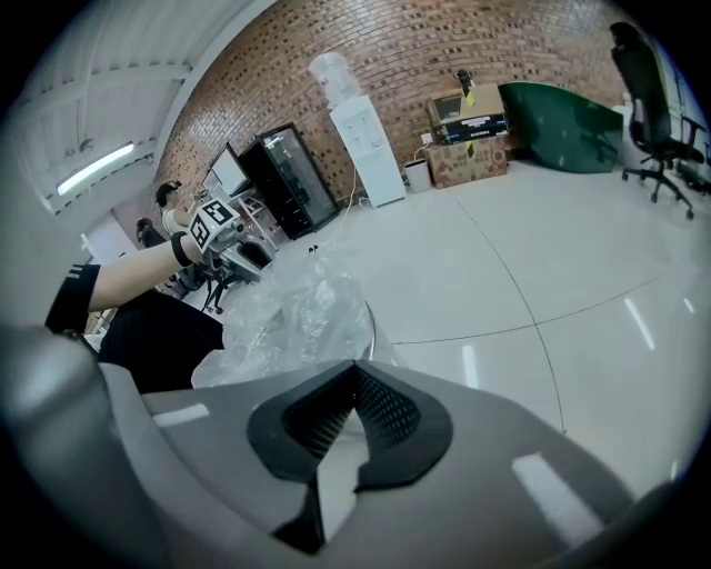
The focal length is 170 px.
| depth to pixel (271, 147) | 1.176 meters |
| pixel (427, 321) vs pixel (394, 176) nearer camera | pixel (427, 321) |
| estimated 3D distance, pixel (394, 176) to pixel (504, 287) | 1.130 meters |
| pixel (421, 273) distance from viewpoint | 0.629 meters |
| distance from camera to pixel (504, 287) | 0.423 meters |
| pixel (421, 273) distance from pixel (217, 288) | 1.926 meters |
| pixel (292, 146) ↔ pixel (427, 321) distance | 1.802 meters |
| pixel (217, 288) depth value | 1.469 meters |
